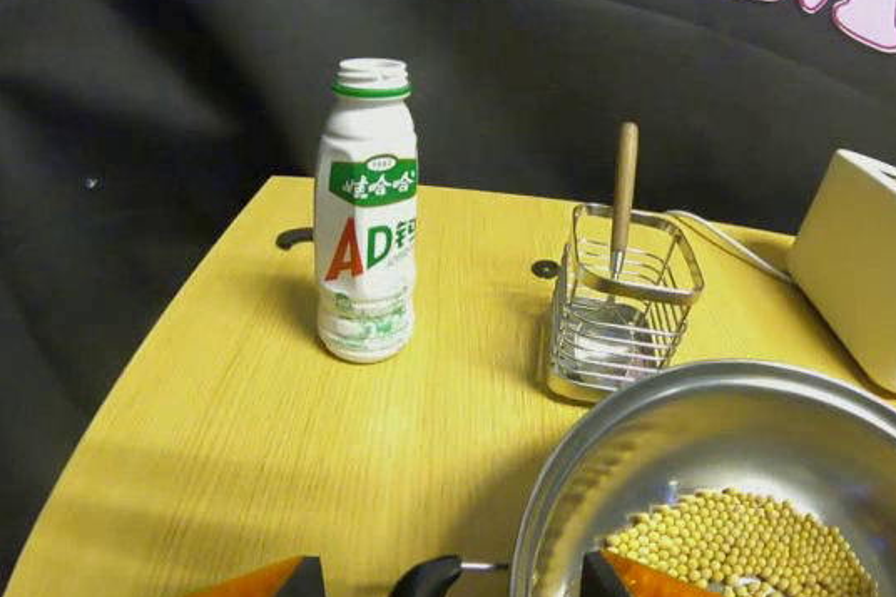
Operator: Can you estimate how wide the white bottle at (x=365, y=211) actually is? In cm, please.
Robot: approximately 5.3 centimetres
Operator: Say how far the white bottle at (x=365, y=211) is from the steel pot at (x=721, y=428). In cm, please.
Robot: approximately 22.7 centimetres
